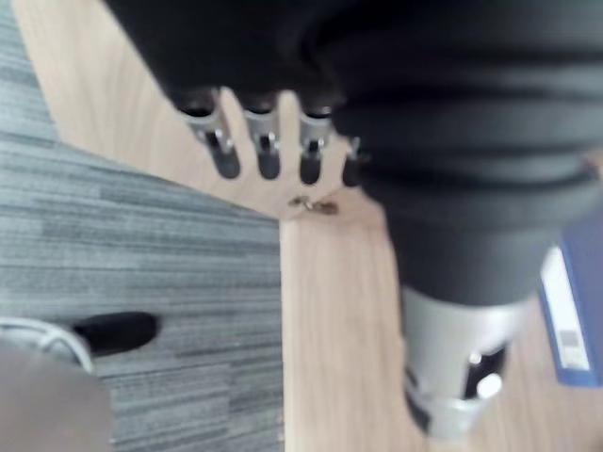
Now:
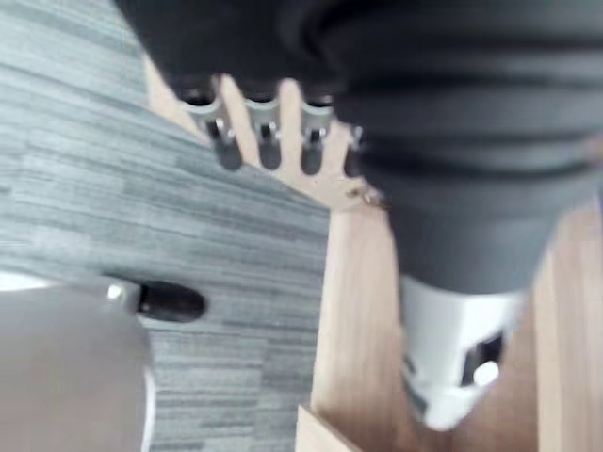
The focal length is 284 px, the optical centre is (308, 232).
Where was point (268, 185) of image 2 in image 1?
[209, 203]
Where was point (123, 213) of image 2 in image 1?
[45, 257]
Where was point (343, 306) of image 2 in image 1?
[302, 315]
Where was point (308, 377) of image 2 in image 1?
[279, 392]
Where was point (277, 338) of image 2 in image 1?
[239, 360]
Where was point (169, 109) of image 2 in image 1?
[79, 140]
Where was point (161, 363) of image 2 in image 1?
[113, 412]
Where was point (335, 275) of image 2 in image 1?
[291, 284]
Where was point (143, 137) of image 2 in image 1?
[58, 171]
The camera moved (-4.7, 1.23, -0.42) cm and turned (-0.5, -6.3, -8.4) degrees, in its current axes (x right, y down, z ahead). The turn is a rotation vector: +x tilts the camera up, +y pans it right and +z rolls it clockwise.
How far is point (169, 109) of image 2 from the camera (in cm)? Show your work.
In image 1: (79, 140)
Lens distortion: small
With the camera's turn undone = (79, 140) rotated by (0.5, 6.3, 8.4) degrees = (140, 116)
Shift in x = 140 − 169 = -29 px
Pixels from centre = 140 − 308 = -168 px
Depth = (focal length × move right − pixels from centre × move ahead) / shift = (284 × (-4.7) − (-168) × (-0.42)) / (-29) = (-1334.8 − 70.56) / (-29) = -1405.36 / (-29) = 48.5 cm
